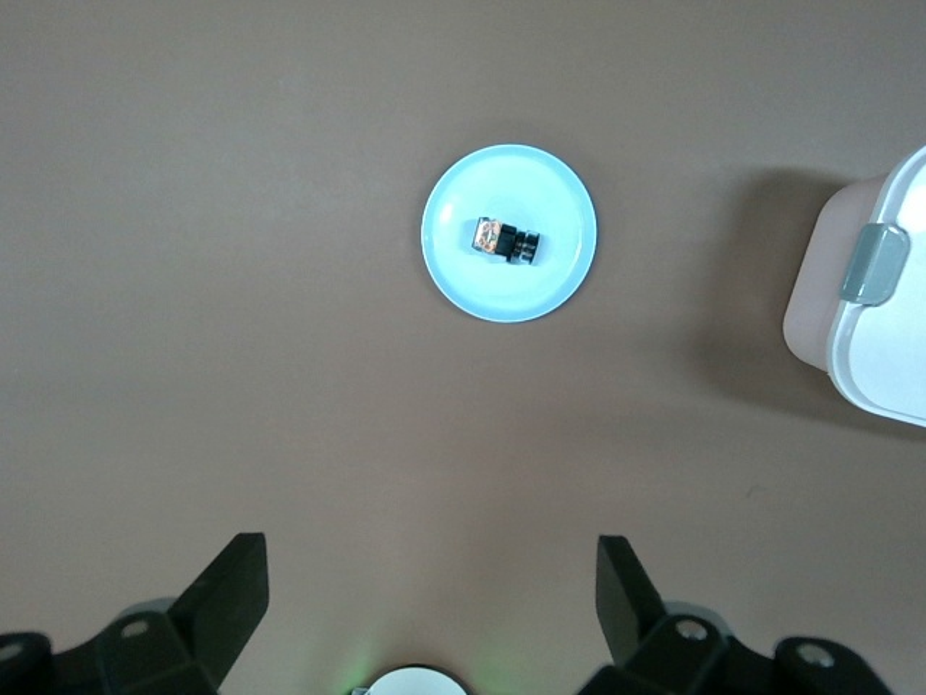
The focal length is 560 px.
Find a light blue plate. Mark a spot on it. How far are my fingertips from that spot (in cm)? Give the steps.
Where the fingertips would meet: at (432, 565), depth ≈ 16.4 cm
Light blue plate: at (515, 184), depth ≈ 59.8 cm
Ahead = object depth - fingertip depth = 59.8 - 16.4 = 43.4 cm
Right of the fingertips ≈ 6.2 cm
Down from the fingertips ≈ -24.3 cm
Straight-line distance = √(ahead² + right² + down²) = √(43.4² + 6.2² + (-24.3)²) = 50.1 cm
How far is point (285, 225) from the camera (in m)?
0.62
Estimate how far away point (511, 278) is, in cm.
61.8
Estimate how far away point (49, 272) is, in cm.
64.2
